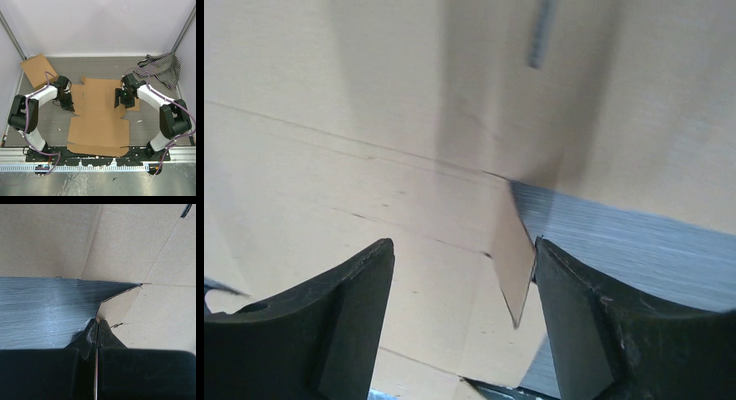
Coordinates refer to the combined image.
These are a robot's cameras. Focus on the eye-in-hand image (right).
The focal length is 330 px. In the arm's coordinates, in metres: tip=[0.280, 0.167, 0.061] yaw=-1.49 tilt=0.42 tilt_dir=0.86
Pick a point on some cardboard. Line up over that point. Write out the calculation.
Cardboard: pixel (370, 125)
Where the gripper would land: (487, 189)
Offset right in the picture ≈ -0.070 m
Offset up in the picture ≈ 0.032 m
Picture right, in the arm's axes = (cos(yaw), sin(yaw)) = (cos(-1.49), sin(-1.49)) = (0.081, -0.997)
Picture up, in the arm's axes = (-sin(yaw), cos(yaw)) = (0.997, 0.081)
Move = offset right * picture right + offset up * picture up = -0.070 * (0.081, -0.997) + 0.032 * (0.997, 0.081) = (0.026, 0.072) m
Target = tip + move = (0.280, 0.167) + (0.026, 0.072) = (0.306, 0.239) m
Distance to move = sqrt(0.026^2 + 0.072^2) = 0.077 m
Lined up before moving (within 0.02 m)? 0.077 >= 0.02, so no
